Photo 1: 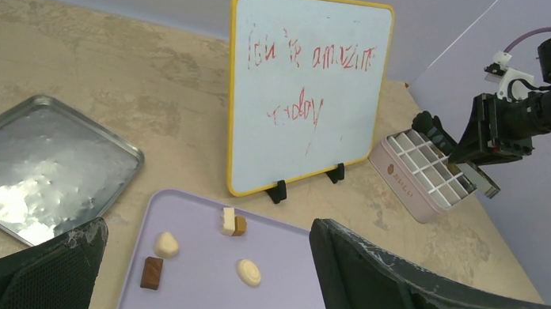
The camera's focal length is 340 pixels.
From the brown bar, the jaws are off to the right as seen in the photo.
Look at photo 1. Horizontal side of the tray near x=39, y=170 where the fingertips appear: right
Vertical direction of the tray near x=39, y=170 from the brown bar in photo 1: up
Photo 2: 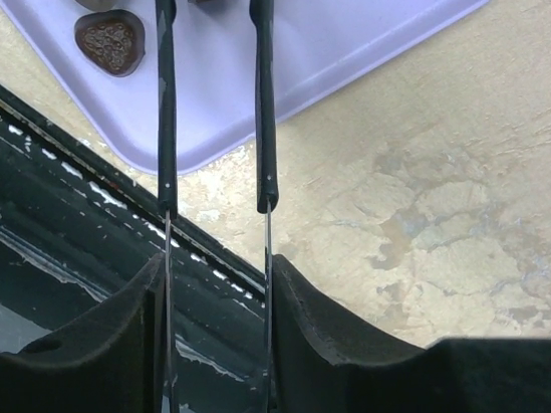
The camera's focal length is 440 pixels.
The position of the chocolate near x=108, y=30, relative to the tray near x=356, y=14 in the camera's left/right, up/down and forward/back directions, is 116 mm left, 13 mm down and 12 mm back.
